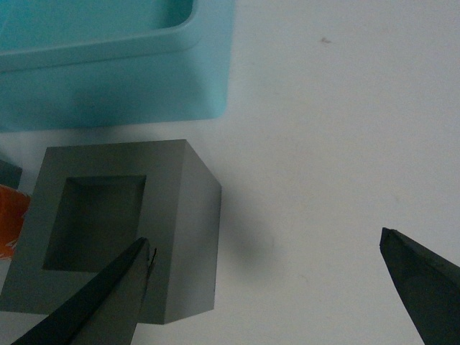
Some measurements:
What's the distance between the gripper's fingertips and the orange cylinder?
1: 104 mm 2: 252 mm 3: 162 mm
3

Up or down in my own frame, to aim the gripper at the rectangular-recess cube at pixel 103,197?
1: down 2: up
1

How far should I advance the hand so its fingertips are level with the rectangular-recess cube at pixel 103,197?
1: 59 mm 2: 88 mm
1

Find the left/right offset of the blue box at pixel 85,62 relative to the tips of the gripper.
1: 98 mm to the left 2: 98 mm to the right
1

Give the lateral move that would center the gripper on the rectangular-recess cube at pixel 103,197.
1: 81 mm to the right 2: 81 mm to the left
2

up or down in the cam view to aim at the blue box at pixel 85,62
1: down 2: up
2

